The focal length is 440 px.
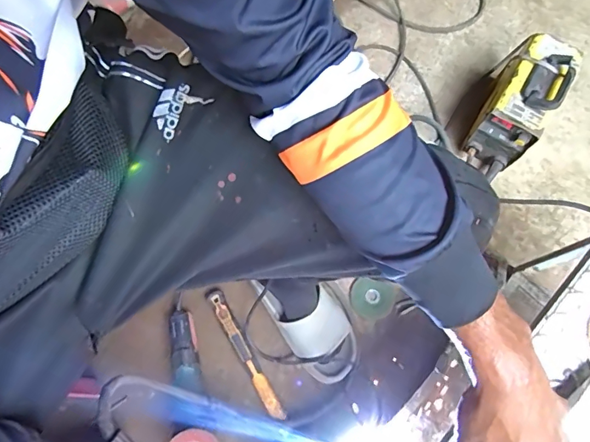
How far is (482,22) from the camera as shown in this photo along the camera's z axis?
3.483 ft

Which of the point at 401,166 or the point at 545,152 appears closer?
the point at 401,166

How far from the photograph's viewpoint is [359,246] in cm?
32.2

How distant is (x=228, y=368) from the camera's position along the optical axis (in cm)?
82.6

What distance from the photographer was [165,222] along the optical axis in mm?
377

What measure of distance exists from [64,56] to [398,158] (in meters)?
0.24

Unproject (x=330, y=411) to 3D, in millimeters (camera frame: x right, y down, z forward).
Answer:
(62, 328, 786)

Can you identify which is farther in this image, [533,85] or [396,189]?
[533,85]

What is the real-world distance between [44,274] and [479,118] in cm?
80.4

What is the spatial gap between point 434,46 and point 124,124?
890mm

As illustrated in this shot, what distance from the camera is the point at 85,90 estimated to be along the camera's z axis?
37.3 cm

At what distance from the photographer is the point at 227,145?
378mm

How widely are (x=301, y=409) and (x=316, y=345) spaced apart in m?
0.12

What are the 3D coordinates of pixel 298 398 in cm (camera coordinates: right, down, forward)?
(0.6, 31.5, 80.7)

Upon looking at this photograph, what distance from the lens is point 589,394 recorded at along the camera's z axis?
0.54 metres

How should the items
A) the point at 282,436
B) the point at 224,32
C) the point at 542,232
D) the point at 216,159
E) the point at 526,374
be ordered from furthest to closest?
the point at 542,232, the point at 282,436, the point at 216,159, the point at 526,374, the point at 224,32

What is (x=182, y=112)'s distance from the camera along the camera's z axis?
0.38 metres

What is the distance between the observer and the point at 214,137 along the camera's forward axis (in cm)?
37.9

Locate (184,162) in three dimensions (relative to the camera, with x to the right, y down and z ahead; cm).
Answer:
(-9.5, -5.1, 37.9)

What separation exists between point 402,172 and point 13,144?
25.2cm

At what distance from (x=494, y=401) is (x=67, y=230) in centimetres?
35.5

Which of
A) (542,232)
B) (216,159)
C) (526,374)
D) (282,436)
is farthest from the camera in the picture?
(542,232)

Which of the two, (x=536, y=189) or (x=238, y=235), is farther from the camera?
(x=536, y=189)
